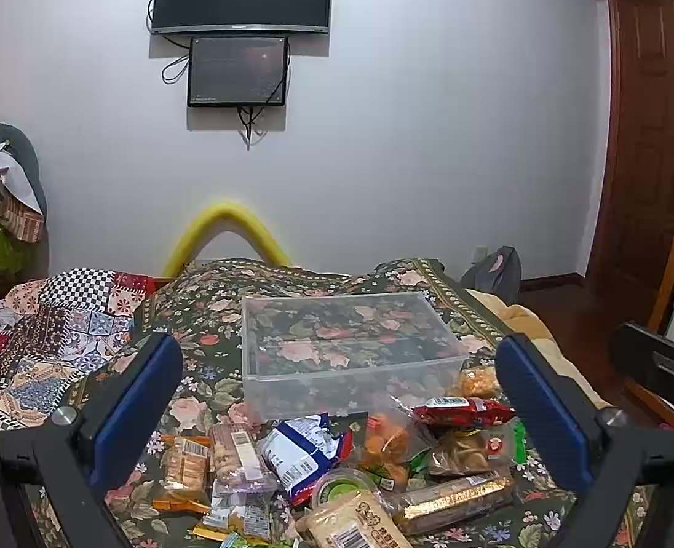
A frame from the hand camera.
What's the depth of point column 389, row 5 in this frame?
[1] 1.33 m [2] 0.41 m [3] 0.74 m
[1] 1.33 m
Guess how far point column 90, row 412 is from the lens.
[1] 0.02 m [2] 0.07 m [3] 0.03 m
[2] 0.07 m
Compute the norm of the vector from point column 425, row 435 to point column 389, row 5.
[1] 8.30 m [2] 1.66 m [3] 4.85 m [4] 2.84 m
[2] 1.66 m
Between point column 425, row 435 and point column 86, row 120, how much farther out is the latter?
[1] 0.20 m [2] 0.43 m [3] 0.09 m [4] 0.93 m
[4] 0.93 m
